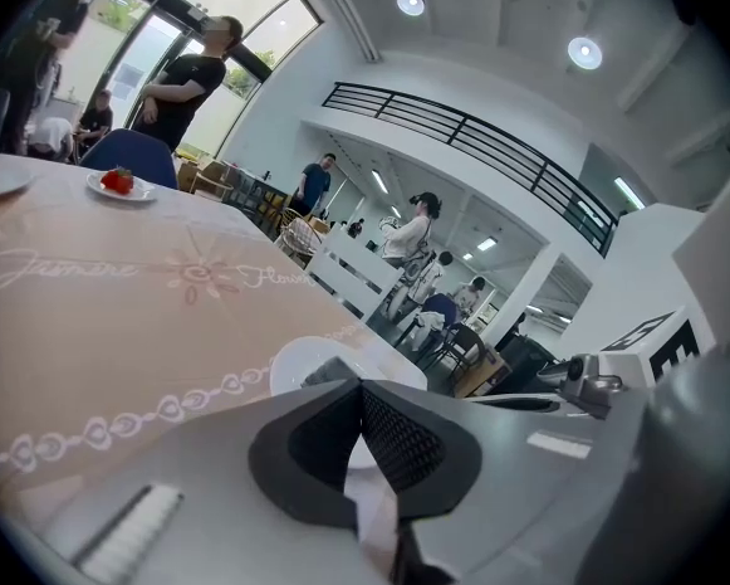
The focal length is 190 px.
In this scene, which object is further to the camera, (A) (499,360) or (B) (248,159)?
(B) (248,159)

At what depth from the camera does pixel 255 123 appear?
2407 mm

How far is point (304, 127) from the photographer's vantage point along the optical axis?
311.4cm

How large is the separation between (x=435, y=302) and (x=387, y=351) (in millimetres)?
2075

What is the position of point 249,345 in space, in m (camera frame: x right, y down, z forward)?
(-0.112, 0.052, 0.164)

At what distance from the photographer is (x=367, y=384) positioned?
0.330ft

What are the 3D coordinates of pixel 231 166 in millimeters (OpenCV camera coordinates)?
(-2108, -1995, 2292)

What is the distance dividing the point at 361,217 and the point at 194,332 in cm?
500.0

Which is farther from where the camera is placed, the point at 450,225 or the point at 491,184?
the point at 450,225

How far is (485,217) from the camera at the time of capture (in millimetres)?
3025

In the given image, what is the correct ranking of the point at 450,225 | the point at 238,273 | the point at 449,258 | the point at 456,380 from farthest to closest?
the point at 450,225 → the point at 449,258 → the point at 456,380 → the point at 238,273

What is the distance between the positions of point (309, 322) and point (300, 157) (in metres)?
4.616

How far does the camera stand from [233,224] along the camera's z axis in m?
0.373

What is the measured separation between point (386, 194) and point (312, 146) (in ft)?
6.901

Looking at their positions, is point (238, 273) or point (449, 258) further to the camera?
point (449, 258)

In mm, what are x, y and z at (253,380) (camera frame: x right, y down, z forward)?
(-93, 74, 136)

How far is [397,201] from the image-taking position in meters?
4.382

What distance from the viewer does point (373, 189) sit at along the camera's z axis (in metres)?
4.561

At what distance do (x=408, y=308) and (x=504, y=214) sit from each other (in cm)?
200.5

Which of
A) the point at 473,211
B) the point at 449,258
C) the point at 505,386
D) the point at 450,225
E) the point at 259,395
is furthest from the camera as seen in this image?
the point at 450,225

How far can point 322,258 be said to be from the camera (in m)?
0.791

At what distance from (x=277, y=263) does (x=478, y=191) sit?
2.997 metres

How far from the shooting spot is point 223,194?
2234mm
